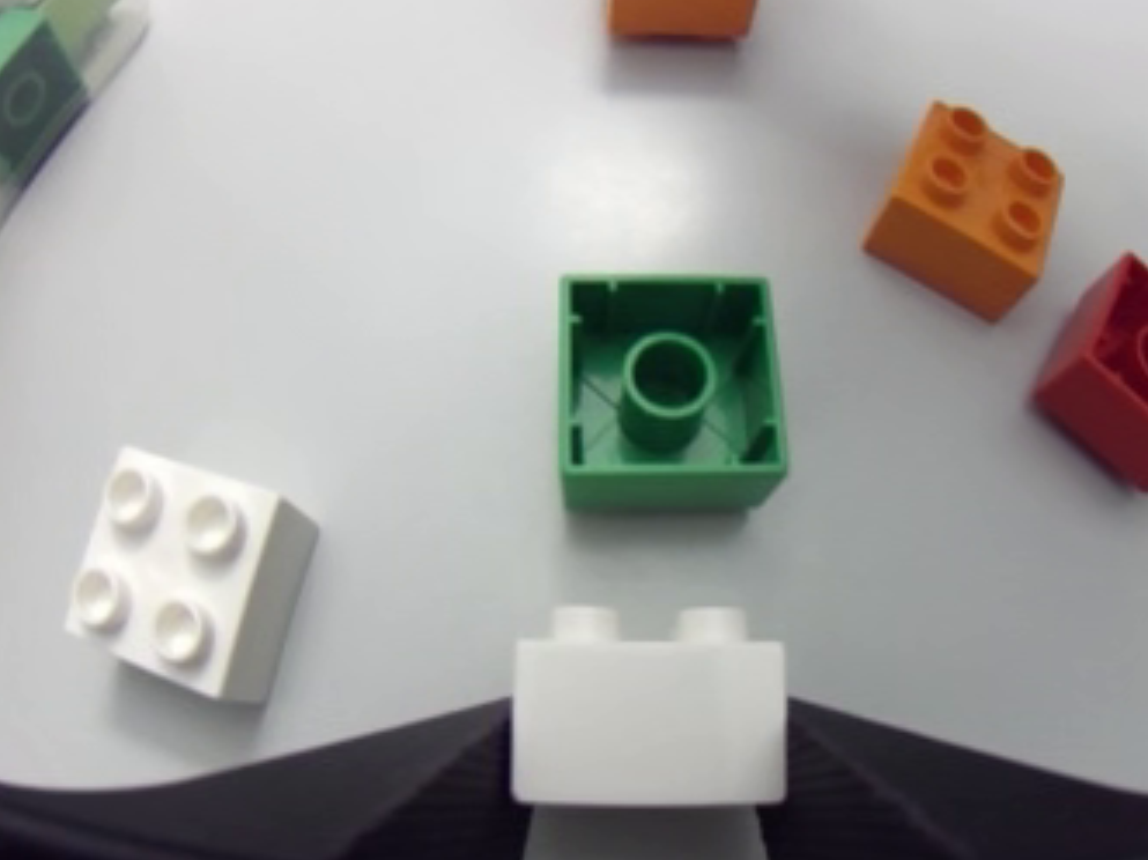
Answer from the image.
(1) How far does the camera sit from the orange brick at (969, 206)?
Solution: 12.9 cm
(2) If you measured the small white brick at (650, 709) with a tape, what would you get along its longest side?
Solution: 3.2 cm
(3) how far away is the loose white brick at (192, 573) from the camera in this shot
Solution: 10.1 cm
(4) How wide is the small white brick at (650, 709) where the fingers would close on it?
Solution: 2.0 cm
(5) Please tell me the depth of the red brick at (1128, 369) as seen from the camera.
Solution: 12.4 cm
